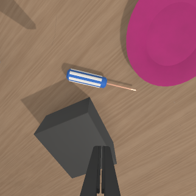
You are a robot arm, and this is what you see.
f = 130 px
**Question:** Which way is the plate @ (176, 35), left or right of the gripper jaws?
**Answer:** right

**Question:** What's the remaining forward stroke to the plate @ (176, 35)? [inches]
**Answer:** 6.4

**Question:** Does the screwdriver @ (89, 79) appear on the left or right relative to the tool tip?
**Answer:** left

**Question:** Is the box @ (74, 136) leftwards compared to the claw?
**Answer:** Yes.

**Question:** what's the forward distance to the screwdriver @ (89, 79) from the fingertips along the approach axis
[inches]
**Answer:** 5.4

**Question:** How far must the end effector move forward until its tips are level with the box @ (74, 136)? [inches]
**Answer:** 3.6

